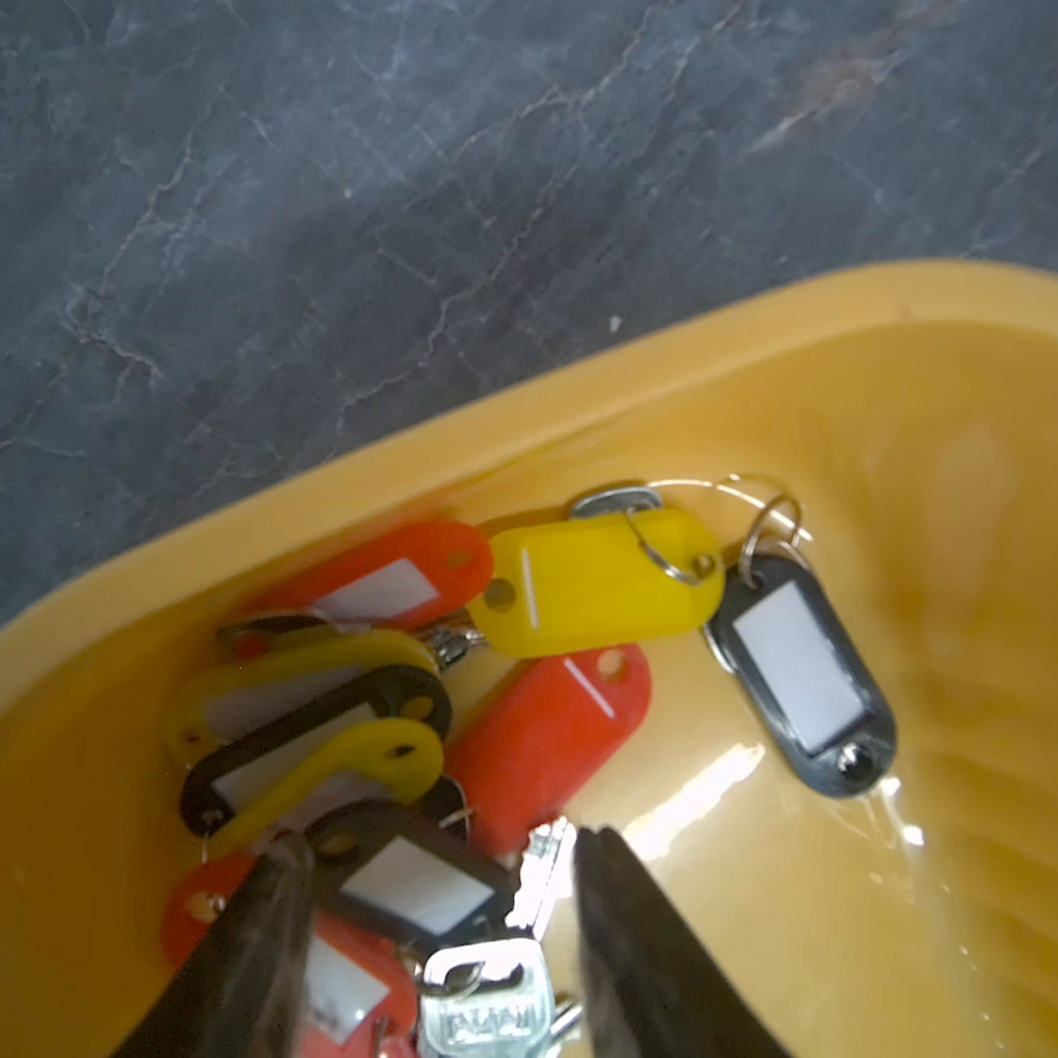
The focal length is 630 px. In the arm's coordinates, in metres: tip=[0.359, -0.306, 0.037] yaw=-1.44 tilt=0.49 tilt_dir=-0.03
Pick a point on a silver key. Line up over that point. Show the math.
Silver key: pixel (488, 993)
Spot straight below the gripper: (437, 821)
Offset right in the image ≈ 0.009 m
Offset up in the image ≈ -0.032 m
Image right, in the arm's axes = (cos(yaw), sin(yaw)) = (cos(-1.44), sin(-1.44)) = (0.130, -0.991)
Image up, in the arm's axes = (-sin(yaw), cos(yaw)) = (0.991, 0.130)
Move = offset right × image right + offset up × image up = 0.009 × (0.130, -0.991) + (-0.032) × (0.991, 0.130) = (-0.031, -0.013) m
Target = tip + move = (0.359, -0.306) + (-0.031, -0.013) = (0.328, -0.319) m
Length of the move = √((-0.031)² + (-0.013)²) = 0.034 m
Lined up before moving (within 0.02 m)? 0.034 ≥ 0.02, so no
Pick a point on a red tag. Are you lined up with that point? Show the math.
Red tag: pixel (570, 710)
Spot straight below the gripper: (437, 821)
Offset right in the image ≈ 0.025 m
Offset up in the image ≈ 0.014 m
Image right, in the arm's axes = (cos(yaw), sin(yaw)) = (cos(-1.44), sin(-1.44)) = (0.130, -0.991)
Image up, in the arm's axes = (-sin(yaw), cos(yaw)) = (0.991, 0.130)
Move = offset right × image right + offset up × image up = 0.025 × (0.130, -0.991) + 0.014 × (0.991, 0.130) = (0.017, -0.023) m
Target = tip + move = (0.359, -0.306) + (0.017, -0.023) = (0.376, -0.329) m
Length of the move = √(0.017² + (-0.023)²) = 0.029 m
Lined up (within 0.02 m)? 0.029 ≥ 0.02, so no
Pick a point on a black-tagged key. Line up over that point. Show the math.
Black-tagged key: pixel (778, 636)
Spot straight below the gripper: (437, 821)
Offset right in the image ≈ 0.065 m
Offset up in the image ≈ 0.026 m
Image right, in the arm's axes = (cos(yaw), sin(yaw)) = (cos(-1.44), sin(-1.44)) = (0.130, -0.991)
Image up, in the arm's axes = (-sin(yaw), cos(yaw)) = (0.991, 0.130)
Move = offset right × image right + offset up × image up = 0.065 × (0.130, -0.991) + 0.026 × (0.991, 0.130) = (0.034, -0.061) m
Target = tip + move = (0.359, -0.306) + (0.034, -0.061) = (0.393, -0.367) m
Length of the move = √(0.034² + (-0.061)²) = 0.070 m
Lined up before moving (within 0.02 m)? 0.070 ≥ 0.02, so no
